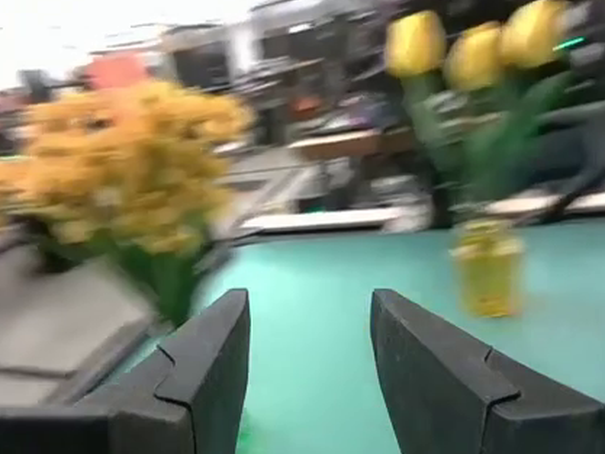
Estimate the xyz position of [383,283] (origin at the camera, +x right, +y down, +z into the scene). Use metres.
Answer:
(0.111, 0.078, 0.659)

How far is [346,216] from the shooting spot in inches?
35.73

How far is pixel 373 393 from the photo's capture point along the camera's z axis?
45.8 cm

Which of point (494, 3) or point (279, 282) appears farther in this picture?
point (279, 282)

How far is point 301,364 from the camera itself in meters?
0.52

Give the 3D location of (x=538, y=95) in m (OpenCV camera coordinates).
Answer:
(0.206, -0.115, 0.423)

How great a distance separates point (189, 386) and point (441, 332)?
4.4 centimetres

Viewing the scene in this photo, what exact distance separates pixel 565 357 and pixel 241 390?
1.520 ft

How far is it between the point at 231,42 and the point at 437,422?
5.20 m

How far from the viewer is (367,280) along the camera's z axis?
67.6 cm

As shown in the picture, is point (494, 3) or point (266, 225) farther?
point (266, 225)

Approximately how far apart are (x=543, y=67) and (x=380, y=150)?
1.42 metres

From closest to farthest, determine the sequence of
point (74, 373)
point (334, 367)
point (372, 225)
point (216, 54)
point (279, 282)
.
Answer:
point (334, 367) → point (279, 282) → point (372, 225) → point (74, 373) → point (216, 54)

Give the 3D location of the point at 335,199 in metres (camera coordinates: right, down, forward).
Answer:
(0.146, -0.123, 2.128)

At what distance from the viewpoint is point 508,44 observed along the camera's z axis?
0.40 m

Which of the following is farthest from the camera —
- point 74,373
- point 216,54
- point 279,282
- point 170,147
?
point 216,54

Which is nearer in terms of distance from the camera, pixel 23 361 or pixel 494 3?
pixel 494 3

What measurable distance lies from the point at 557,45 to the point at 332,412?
1.209ft

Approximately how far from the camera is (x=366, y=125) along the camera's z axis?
6.280ft

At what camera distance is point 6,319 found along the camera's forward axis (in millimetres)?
2825

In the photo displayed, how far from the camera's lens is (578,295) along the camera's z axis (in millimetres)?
554

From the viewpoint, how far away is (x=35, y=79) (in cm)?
384.6

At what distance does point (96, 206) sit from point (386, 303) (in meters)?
0.26
